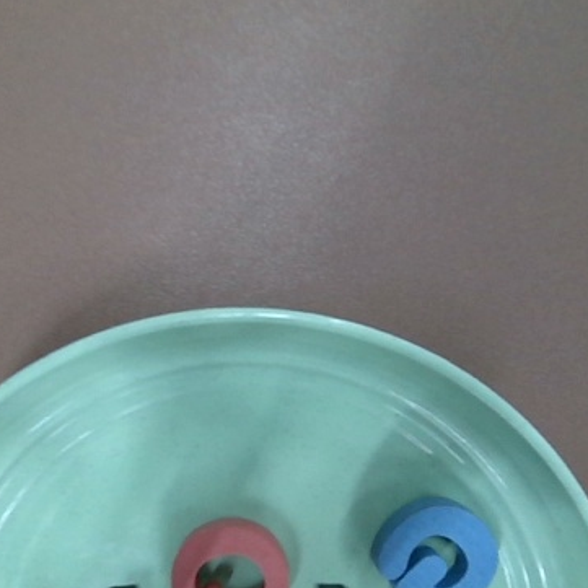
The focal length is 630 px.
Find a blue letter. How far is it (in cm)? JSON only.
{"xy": [434, 556], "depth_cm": 17.1}
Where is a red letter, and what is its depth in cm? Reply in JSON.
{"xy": [230, 580], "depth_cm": 17.8}
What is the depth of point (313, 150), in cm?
16.5
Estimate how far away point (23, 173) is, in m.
0.17
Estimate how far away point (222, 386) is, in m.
0.17
